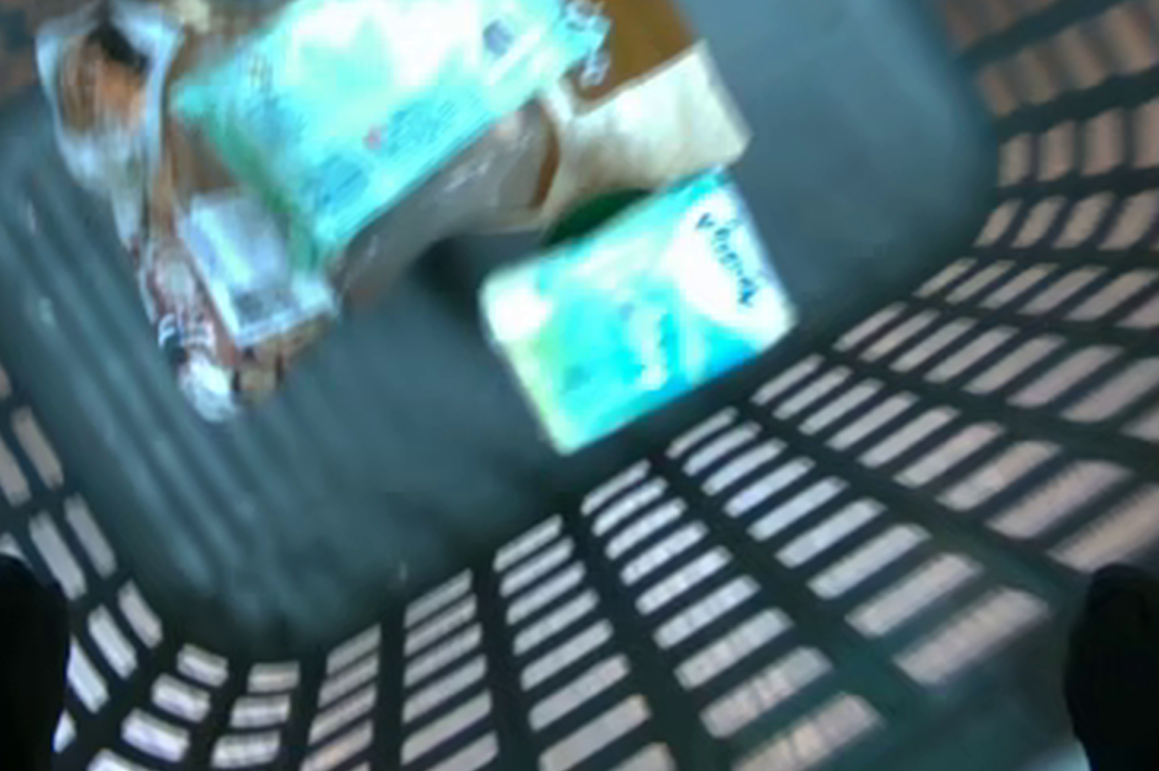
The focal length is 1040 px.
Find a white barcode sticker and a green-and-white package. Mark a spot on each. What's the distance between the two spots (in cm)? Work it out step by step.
White barcode sticker: at (268, 296), depth ≈ 35.2 cm
Green-and-white package: at (627, 315), depth ≈ 28.1 cm
Gap across the image ≈ 11.7 cm
Depth gap = 35.2 − 28.1 = 7.1 cm
Total distance = √(gap across the image² + depth gap²) = √(11.7² + 7.1²) = 13.7 cm
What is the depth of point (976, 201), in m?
0.395
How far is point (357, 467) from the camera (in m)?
0.385
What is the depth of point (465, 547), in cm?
38.2
